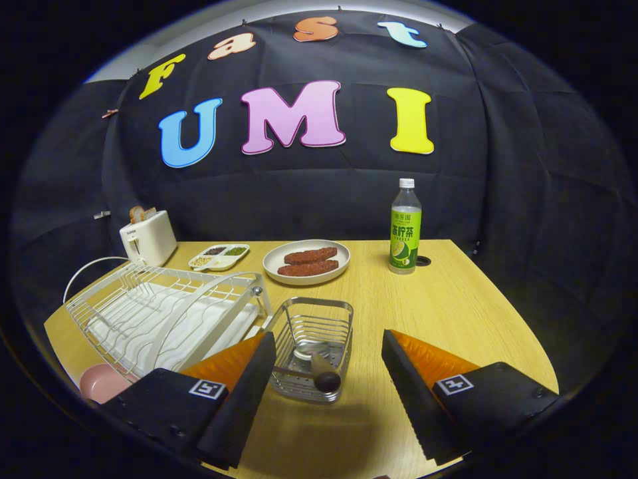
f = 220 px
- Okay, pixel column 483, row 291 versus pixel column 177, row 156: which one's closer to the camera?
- Pretty sure it's pixel column 483, row 291.
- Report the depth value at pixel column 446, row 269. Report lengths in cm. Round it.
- It's about 41 cm away.
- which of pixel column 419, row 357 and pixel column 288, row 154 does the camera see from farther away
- Probably pixel column 288, row 154.
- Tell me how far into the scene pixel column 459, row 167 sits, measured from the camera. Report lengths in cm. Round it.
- Close to 61 cm.
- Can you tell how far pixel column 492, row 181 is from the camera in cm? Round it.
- Depth: 60 cm.
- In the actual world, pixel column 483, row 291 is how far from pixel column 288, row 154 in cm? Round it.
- It's about 67 cm.
